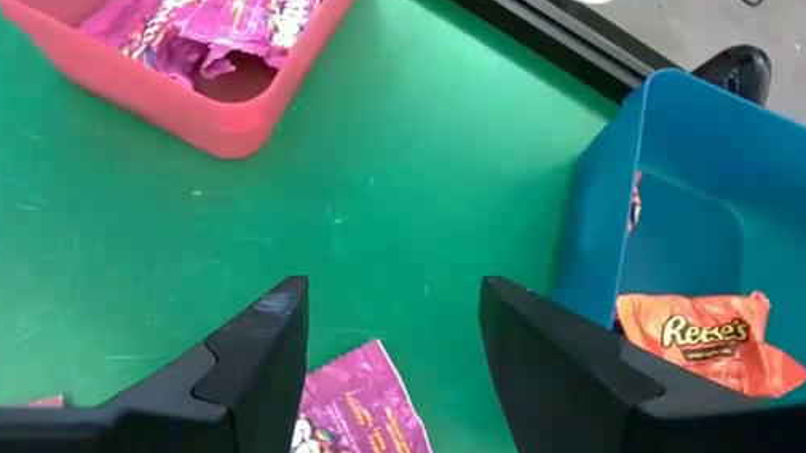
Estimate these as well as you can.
fingers to the magenta packet at [347, 434] forward along the gripper's axis:
2.9in
claw tip to the orange packet at [695, 329] distance:
8.4in
the pink-red bin at [168, 88] distance from fingertips:
5.5in
